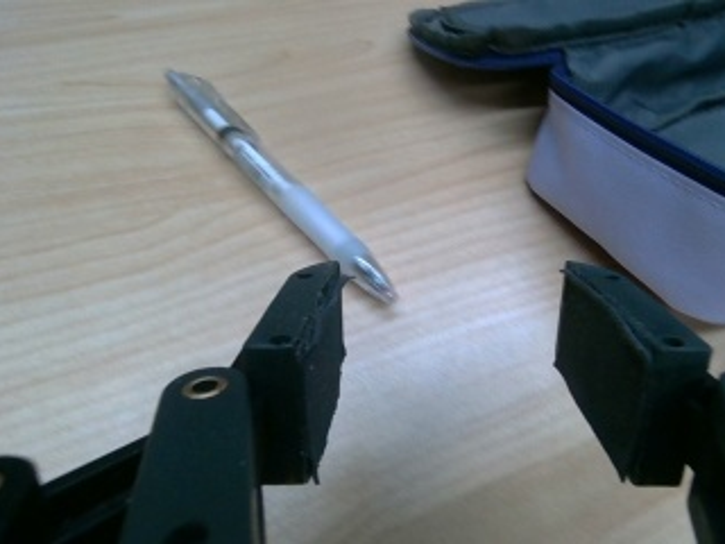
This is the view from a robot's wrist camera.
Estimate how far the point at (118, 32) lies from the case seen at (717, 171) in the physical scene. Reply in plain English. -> Going straight from the case seen at (717, 171) to the point at (118, 32) covers 267 mm.
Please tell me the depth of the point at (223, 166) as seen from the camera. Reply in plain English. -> The z-distance from the camera to the point at (223, 166) is 192 mm.
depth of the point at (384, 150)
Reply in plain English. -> The distance between the lens and the point at (384, 150) is 199 mm.
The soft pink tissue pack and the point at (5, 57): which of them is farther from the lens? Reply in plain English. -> No soft pink tissue pack in view, so I can't say.
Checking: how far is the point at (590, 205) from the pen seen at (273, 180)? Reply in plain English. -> The vector from the point at (590, 205) to the pen seen at (273, 180) has a length of 108 mm.
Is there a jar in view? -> no
